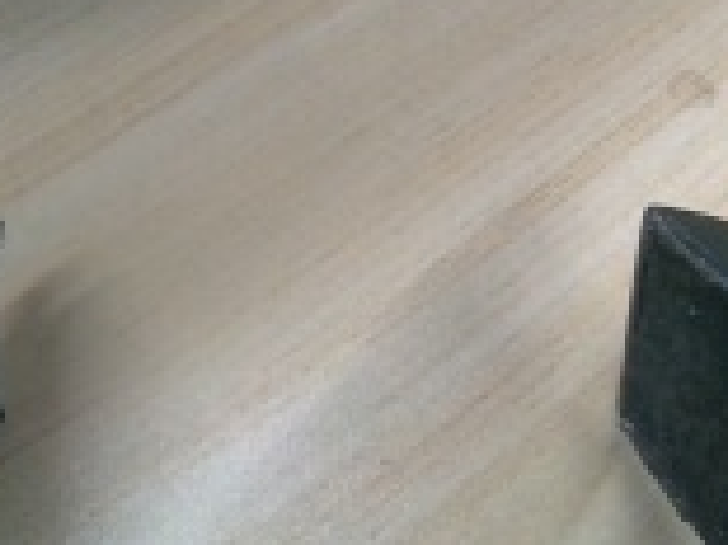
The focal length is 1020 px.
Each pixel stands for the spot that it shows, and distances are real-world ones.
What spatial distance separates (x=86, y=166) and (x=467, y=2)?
5.8cm

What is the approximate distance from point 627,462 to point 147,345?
0.053 m

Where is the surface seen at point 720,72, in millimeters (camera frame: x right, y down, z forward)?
(47, -27, 144)

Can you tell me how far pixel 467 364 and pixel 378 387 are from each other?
0.011 m

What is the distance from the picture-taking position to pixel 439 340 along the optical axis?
11.8 cm

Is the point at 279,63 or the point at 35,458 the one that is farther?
the point at 279,63

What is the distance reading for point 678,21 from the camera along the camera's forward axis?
0.147m

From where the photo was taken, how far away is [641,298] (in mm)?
96

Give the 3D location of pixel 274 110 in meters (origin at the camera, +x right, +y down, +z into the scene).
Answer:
(-0.011, -0.020, 0.127)

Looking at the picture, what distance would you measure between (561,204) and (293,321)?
0.037m

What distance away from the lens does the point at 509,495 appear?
4.38 inches

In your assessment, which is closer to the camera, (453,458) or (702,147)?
(453,458)

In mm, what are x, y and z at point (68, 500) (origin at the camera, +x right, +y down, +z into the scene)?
(-30, 23, 101)

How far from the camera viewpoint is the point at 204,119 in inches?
4.88

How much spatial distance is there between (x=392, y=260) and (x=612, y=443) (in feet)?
0.101

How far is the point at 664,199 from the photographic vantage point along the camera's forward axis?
0.434 ft

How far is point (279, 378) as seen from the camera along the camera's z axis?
0.111m

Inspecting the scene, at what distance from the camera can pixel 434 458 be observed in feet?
0.365

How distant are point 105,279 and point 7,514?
28 mm

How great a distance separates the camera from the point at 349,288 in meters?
0.118

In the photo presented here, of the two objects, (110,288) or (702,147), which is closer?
(110,288)
